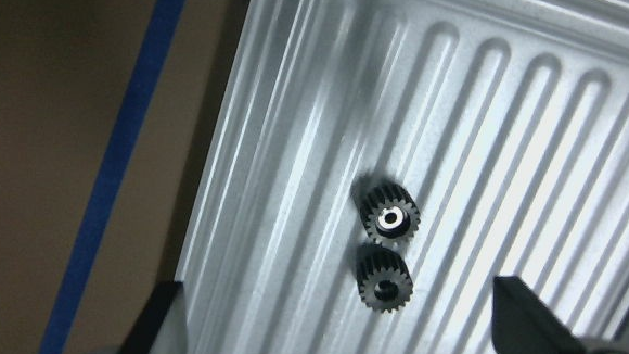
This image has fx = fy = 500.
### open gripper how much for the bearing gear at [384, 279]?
21 millimeters

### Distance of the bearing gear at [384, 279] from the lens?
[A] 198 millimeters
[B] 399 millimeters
A

